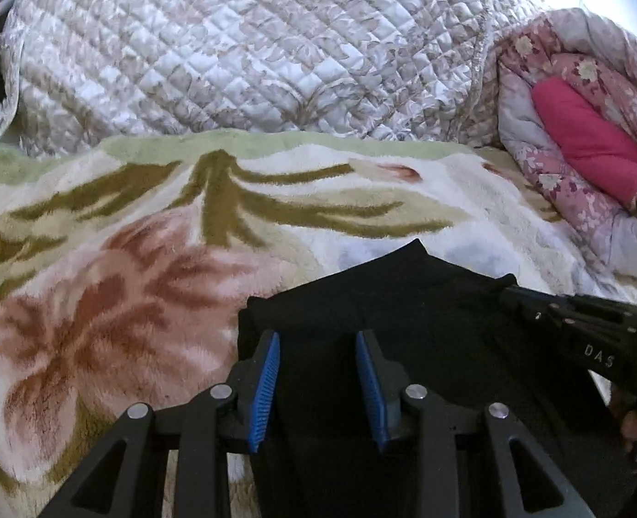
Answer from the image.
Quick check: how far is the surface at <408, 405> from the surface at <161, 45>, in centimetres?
42.3 cm
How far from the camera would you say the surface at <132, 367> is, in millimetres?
106 mm
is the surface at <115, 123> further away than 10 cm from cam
yes
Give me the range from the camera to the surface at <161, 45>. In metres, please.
0.239 m
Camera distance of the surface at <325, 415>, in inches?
4.7 in
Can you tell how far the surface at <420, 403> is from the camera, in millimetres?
80 mm
